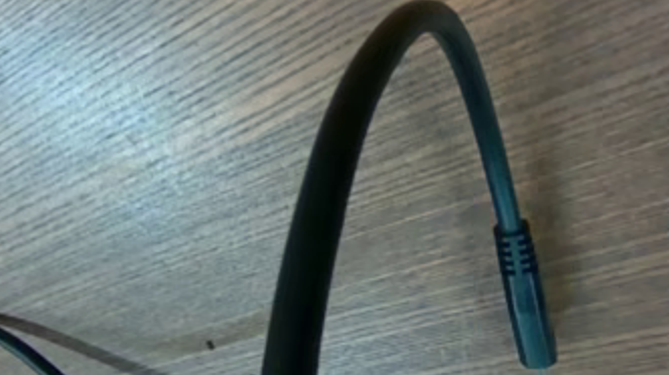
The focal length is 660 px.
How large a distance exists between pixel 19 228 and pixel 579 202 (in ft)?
0.59

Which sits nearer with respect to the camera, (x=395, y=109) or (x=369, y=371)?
(x=395, y=109)

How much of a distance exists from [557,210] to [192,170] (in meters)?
0.10

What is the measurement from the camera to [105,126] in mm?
199

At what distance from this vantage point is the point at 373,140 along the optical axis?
0.18m

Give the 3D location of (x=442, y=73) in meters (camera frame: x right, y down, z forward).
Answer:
(0.027, -0.029, 0.170)

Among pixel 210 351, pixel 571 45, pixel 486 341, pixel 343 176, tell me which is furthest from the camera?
pixel 210 351

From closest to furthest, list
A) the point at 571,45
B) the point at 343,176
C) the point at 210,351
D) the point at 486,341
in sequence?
the point at 343,176 → the point at 571,45 → the point at 486,341 → the point at 210,351

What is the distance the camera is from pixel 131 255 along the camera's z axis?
0.21 m

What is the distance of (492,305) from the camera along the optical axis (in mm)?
187

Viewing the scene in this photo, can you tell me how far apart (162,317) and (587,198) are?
136 millimetres

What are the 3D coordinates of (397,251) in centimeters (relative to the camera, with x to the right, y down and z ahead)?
(1.8, 1.8, 18.8)

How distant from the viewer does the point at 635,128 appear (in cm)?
16.3

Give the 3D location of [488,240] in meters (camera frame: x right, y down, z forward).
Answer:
(0.041, 0.014, 0.181)

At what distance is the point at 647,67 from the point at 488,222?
0.05 m

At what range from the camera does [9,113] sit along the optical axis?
207 mm

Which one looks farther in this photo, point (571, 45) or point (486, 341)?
point (486, 341)

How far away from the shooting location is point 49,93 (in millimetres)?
201

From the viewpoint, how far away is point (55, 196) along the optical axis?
0.698 ft

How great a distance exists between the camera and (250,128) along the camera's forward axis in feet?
0.61

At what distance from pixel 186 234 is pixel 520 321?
101 mm

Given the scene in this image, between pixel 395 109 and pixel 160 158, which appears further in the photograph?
pixel 160 158

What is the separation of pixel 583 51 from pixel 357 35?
2.15 inches
